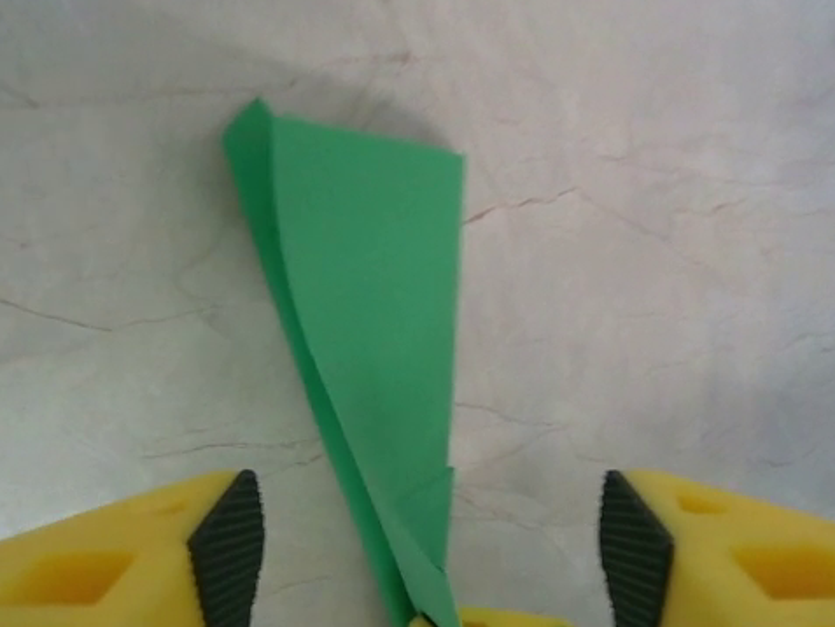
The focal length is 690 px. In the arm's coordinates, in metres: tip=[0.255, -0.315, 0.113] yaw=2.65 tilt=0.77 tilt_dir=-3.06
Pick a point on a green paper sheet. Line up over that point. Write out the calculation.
Green paper sheet: at (354, 212)
Spot straight below the gripper: (180, 373)
Error right in the image ≈ 0.047 m
Error up in the image ≈ 0.038 m
Image right, in the arm's axes = (cos(yaw), sin(yaw)) = (cos(2.65), sin(2.65)) = (-0.882, 0.472)
Image up, in the arm's axes = (-sin(yaw), cos(yaw)) = (-0.472, -0.882)
Move = error right · image right + error up · image up = 0.047 · (-0.882, 0.472) + 0.038 · (-0.472, -0.882) = (-0.059, -0.011) m
New position = tip + move = (0.255, -0.315) + (-0.059, -0.011) = (0.196, -0.326) m
Distance to move = √((-0.059)² + (-0.011)²) = 0.060 m
Lined up already (within 0.02 m)? 0.060 ≥ 0.02, so no
